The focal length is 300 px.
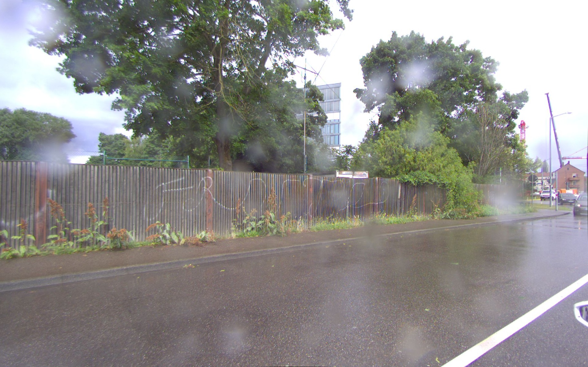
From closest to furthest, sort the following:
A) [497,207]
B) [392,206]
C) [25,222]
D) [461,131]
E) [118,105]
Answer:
[25,222] → [118,105] → [392,206] → [497,207] → [461,131]

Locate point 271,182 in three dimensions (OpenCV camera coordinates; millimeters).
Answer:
(-877, -98, 10716)

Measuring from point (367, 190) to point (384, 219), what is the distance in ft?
4.87

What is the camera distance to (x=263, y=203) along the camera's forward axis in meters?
10.4

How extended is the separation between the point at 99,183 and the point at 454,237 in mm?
17534

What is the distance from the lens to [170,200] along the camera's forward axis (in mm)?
8719

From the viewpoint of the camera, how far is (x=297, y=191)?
1138 cm

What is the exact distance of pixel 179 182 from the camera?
350 inches

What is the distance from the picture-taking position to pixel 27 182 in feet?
22.6

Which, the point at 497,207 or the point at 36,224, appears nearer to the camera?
the point at 36,224

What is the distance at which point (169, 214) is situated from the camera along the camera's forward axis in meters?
8.68

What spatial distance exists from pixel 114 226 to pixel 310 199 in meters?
6.56

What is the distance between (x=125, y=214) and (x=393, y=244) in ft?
37.9

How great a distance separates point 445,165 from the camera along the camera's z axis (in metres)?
20.2

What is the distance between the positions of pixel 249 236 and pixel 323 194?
12.2 ft

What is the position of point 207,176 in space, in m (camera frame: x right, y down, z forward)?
(-2.76, -0.27, 9.35)

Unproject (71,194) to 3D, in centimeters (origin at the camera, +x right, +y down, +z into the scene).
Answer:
(-547, 20, 733)

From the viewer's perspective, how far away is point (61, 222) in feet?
23.8

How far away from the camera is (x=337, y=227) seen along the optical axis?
38.4ft

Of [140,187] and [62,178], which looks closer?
[62,178]

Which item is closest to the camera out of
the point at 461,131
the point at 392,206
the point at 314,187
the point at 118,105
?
the point at 314,187

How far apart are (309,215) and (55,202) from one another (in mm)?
7753
